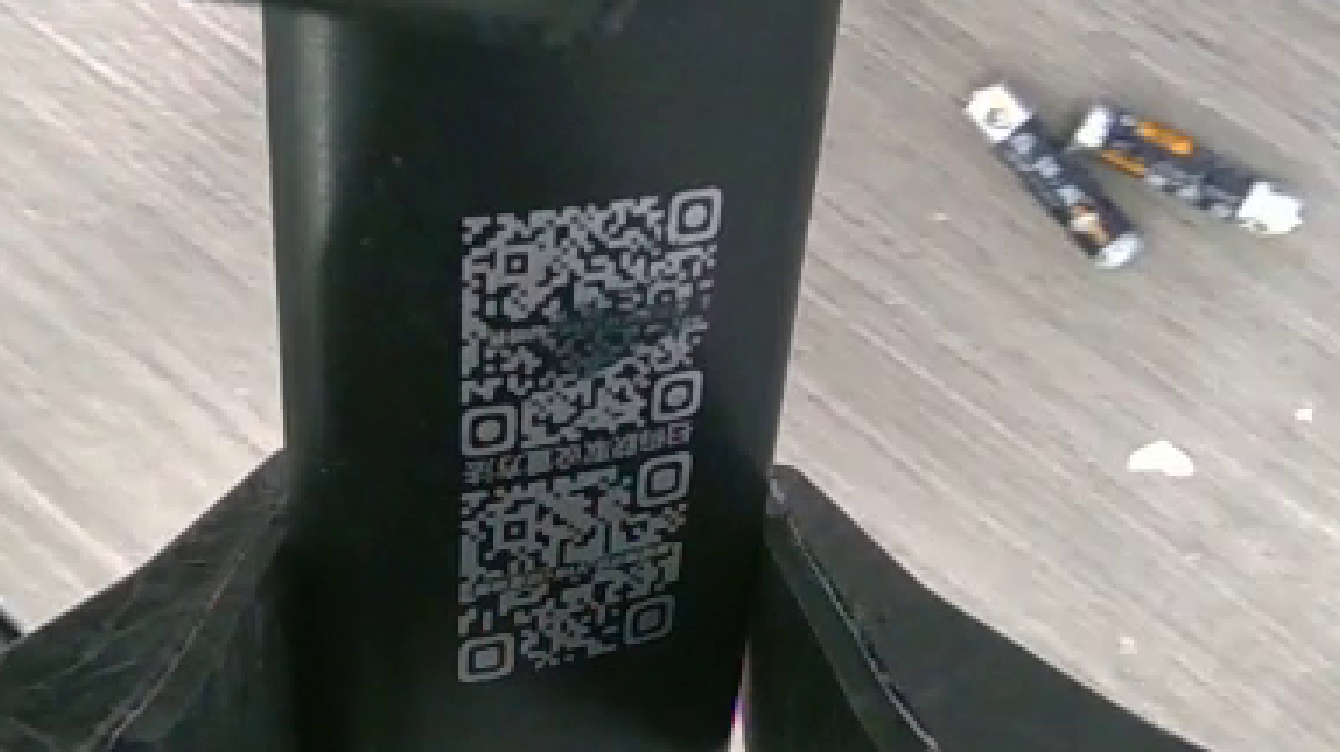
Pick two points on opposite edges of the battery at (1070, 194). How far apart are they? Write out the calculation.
True span ≈ 4.4 cm
Endpoints: (976, 91), (1131, 261)
Apparent span = √((1131 − 976)² + (261 − 91)²) = 230 px
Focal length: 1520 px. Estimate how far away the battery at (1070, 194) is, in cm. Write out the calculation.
Depth = focal length × true span / apparent span = 1520 × 4.4 / 230 = 29.1 cm
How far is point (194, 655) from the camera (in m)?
0.10
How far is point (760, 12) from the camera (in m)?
0.10
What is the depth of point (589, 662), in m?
0.12
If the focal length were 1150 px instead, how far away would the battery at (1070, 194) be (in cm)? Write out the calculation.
Depth = focal length × true span / apparent span = 1150 × 4.4 / 230 = 22.0 cm
